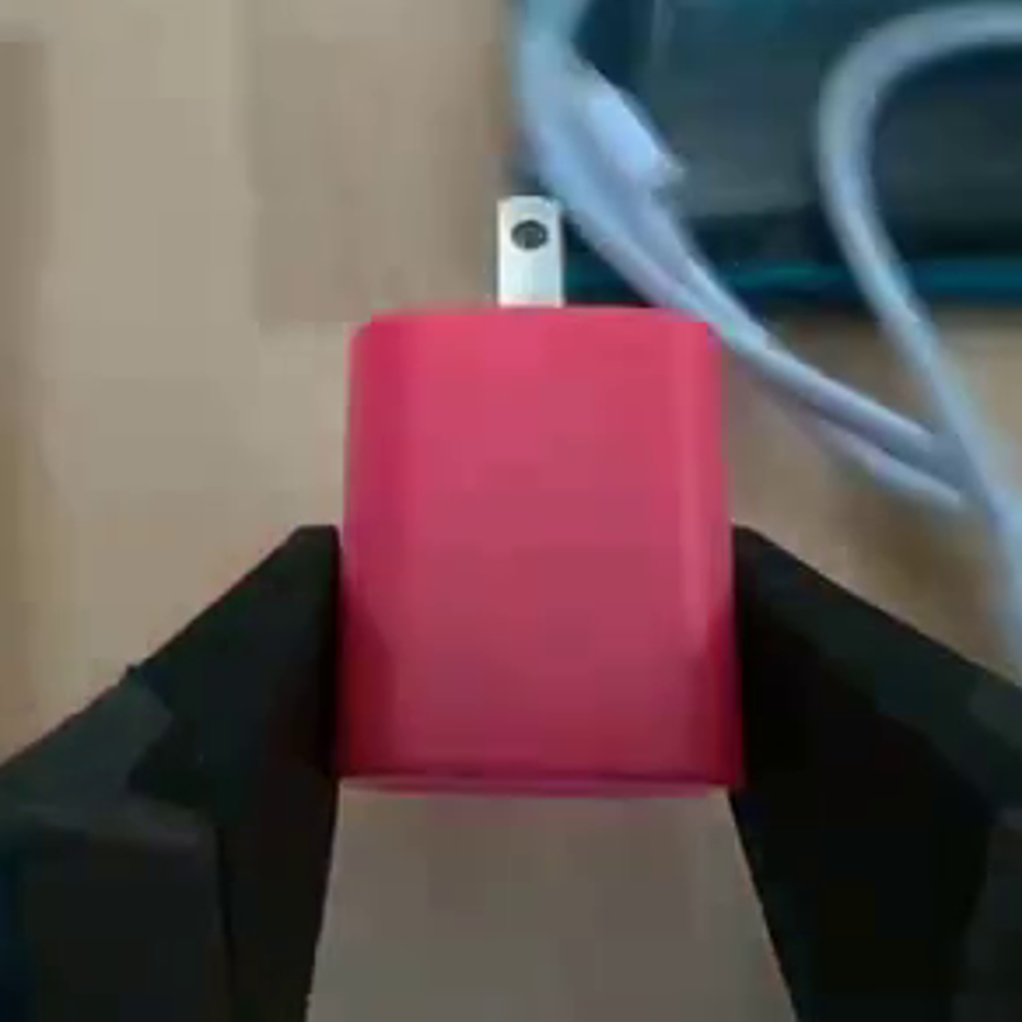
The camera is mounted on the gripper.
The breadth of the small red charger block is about 3 cm.
